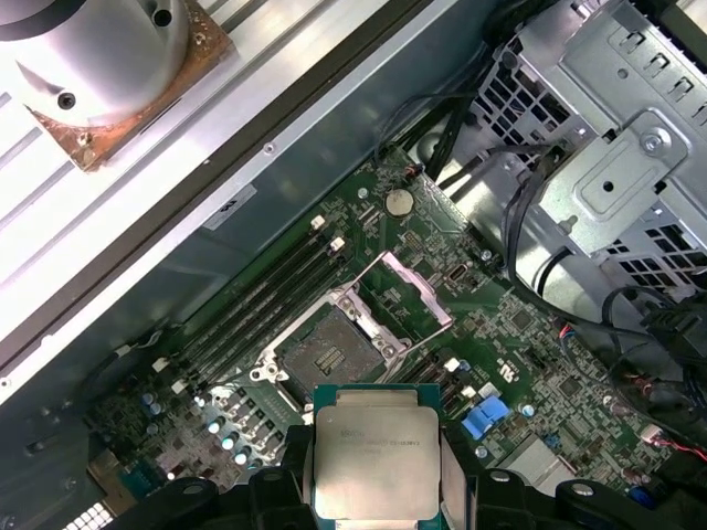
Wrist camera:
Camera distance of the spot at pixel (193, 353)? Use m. That's 0.312 meters.
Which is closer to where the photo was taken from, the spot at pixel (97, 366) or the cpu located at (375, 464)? The cpu located at (375, 464) is in front.
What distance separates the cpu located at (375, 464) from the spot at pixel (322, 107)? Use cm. The distance is about 13.5 centimeters.
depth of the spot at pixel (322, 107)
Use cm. Looks like 17.5 centimeters.
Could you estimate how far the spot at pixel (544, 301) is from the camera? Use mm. Estimated at 309 millimeters.
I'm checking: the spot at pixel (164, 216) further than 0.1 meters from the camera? yes
